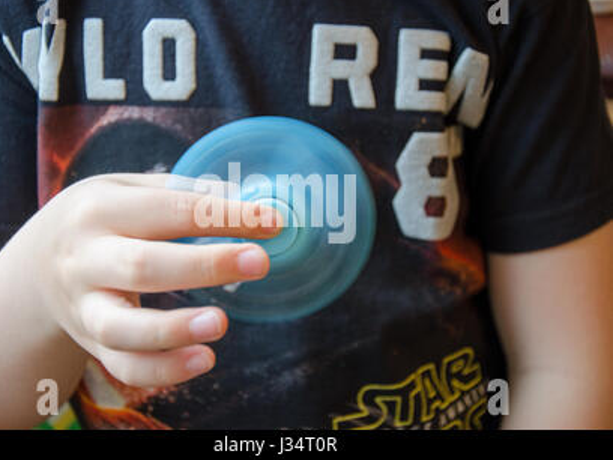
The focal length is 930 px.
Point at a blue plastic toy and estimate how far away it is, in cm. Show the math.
Location: (301, 202)
Edges: (263, 118), (316, 310)
Size in pixels = sqrt((316 - 263)^2 + (310 - 118)^2) = 199 px
Physical size: about 7.2 cm
Depth = focal length * physical size / size in pixels = 930 * 7.2 / 199 = 33.6 cm
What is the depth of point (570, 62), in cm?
37.8
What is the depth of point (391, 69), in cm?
36.4
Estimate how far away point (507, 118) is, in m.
0.383
